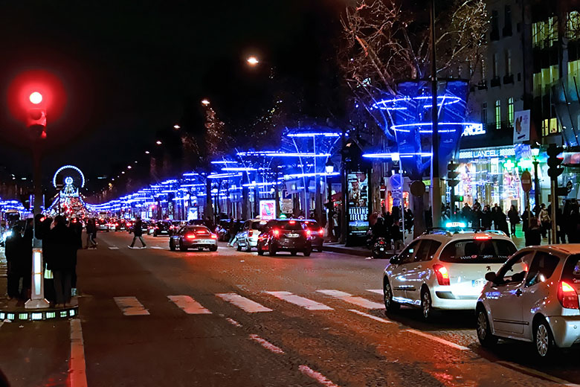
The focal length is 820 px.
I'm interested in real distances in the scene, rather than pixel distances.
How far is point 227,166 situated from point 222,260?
40233 mm

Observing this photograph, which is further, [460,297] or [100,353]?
[460,297]

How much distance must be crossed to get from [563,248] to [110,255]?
33.0 m

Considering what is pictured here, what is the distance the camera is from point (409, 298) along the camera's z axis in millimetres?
15086

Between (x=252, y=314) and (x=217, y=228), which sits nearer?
(x=252, y=314)

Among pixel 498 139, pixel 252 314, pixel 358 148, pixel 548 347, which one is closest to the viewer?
pixel 548 347

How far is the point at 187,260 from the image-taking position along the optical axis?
113ft

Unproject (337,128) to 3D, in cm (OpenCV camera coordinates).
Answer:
(287, -389, 4884)

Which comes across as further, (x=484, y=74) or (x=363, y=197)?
(x=484, y=74)

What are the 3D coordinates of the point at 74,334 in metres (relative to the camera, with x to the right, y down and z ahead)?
(-3.54, 2.32, 13.43)

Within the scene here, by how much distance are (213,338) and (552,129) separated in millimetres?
35854

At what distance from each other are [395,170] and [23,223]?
2485cm

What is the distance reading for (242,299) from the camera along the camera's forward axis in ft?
61.2

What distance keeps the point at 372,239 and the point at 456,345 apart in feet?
76.4

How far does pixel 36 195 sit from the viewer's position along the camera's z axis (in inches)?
658

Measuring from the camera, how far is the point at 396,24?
34438 mm

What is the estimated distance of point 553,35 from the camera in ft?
145

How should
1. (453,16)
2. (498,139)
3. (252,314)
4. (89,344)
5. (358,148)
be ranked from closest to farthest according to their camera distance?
1. (89,344)
2. (252,314)
3. (453,16)
4. (358,148)
5. (498,139)

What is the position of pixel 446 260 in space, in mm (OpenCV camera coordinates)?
(2734, 1175, 14258)

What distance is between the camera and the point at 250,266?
29.9m

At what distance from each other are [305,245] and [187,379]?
1084 inches

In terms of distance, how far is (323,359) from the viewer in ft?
35.5

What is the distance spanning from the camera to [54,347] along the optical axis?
12086 millimetres
